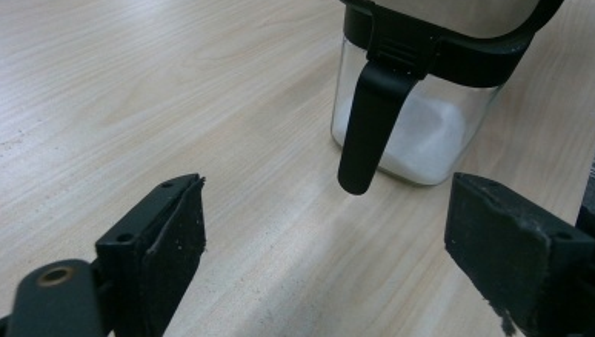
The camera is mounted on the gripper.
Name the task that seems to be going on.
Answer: reaching for a clear container
Tell me the distance between the camera and pixel (395, 165).
Answer: 17.3 centimetres
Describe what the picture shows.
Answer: Two black gripper jaws are open above a light wood-grain surface, facing a clear container with white contents and a black upper part with a long tab hanging down.
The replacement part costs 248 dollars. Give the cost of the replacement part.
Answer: 248 dollars
In terms of distance to the camera, which is greater: the black latch at pixel (368, 128) or pixel (171, 203)?
Answer: the black latch at pixel (368, 128)
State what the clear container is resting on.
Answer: a light wood-grain surface
What's the depth of pixel (372, 120) in this frame?
Answer: 12.6 centimetres
